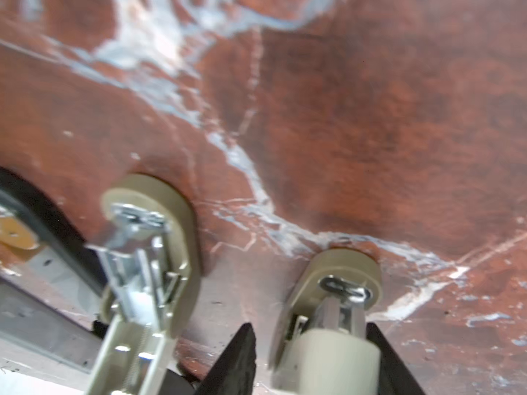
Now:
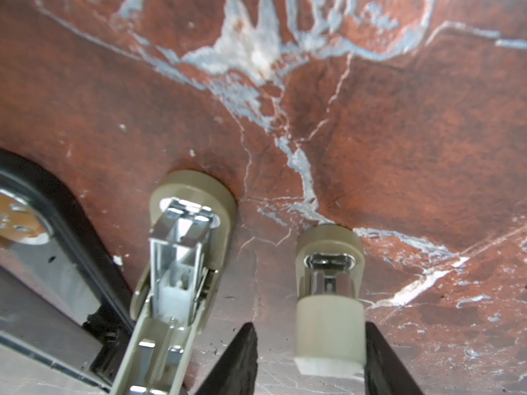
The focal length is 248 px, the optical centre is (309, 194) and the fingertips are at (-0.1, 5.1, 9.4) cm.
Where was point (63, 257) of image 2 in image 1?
[58, 260]
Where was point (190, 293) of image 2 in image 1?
[152, 299]
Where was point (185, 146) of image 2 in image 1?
[127, 149]
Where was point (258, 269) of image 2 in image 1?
[235, 275]
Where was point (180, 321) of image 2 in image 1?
[154, 327]
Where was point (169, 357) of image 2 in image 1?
[141, 363]
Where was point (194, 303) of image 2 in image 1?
[162, 309]
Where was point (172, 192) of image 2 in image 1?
[119, 197]
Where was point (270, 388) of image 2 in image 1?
out of view
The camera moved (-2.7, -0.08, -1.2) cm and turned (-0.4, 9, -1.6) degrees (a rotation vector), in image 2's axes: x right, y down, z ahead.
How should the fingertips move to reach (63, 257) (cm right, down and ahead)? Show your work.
Match in image 1: (58, 260)
Lens distortion: small
Without the rotation = (58, 260) rotated by (0.4, -9, 1.6) degrees = (-38, 262)
Shift in x = -38 - 63 = -101 px
Pixels from centre = -38 - 309 = -347 px
Depth = (focal length × move right - pixels from centre × move ahead) / shift = (248 × (-2.7) - (-347) × (-1.2)) / (-101) = (-669.6 - 416.4) / (-101) = -1086 / (-101) = 10.8 cm
Right of the camera ≈ -10.8 cm
Down from the camera ≈ 2.5 cm
From the fingertips = (right, down, depth) - fingertips = (-10.8, 2.5, 10.8) - (-0.1, 5.1, 9.4) = (-10.7, -2.6, 1.4) cm
Between the fingers? no
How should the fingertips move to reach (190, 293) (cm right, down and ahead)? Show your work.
Match in image 1: (152, 299)
Lens distortion: small
Without the rotation = (152, 299) rotated by (0.4, -9, 1.6) degrees = (88, 304)
Shift in x = 88 - 190 = -102 px
Pixels from centre = 88 - 309 = -221 px
Depth = (focal length × move right - pixels from centre × move ahead) / shift = (248 × (-2.7) - (-221) × (-1.2)) / (-102) = (-669.6 - 265.2) / (-102) = -934.8 / (-102) = 9.2 cm
Right of the camera ≈ -4.4 cm
Down from the camera ≈ 3.4 cm
From the fingertips = (right, down, depth) - fingertips = (-4.4, 3.4, 9.2) - (-0.1, 5.1, 9.4) = (-4.3, -1.7, -0.2) cm
Between the fingers? maybe
